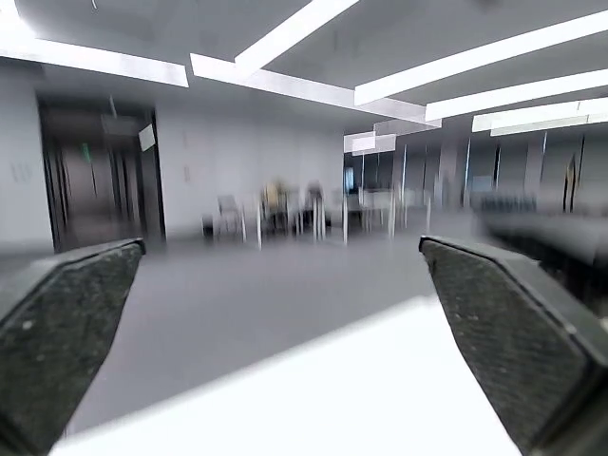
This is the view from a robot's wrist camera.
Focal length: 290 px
how far away is pixel (x=121, y=269) from the camera in this shot
Reply in plain English.
I'd estimate 8.5 cm.
Can you tell me which is farther away, pixel (x=441, y=245) or pixel (x=549, y=435)? Reply in plain English.
The farther one is pixel (x=441, y=245).
Give me the depth of pixel (x=89, y=278). Reply in plain English.
Close to 7.1 cm.
If I'm looking through this camera, how far away is pixel (x=78, y=276)? Reply in plain English.
Looks like 6.6 cm.
At what distance from the camera does pixel (x=473, y=257) appear? Reply in plain English.
Depth: 7.1 cm.
Camera-to-pixel (x=461, y=289) range? Reply in plain English.
7.6 cm from the camera.
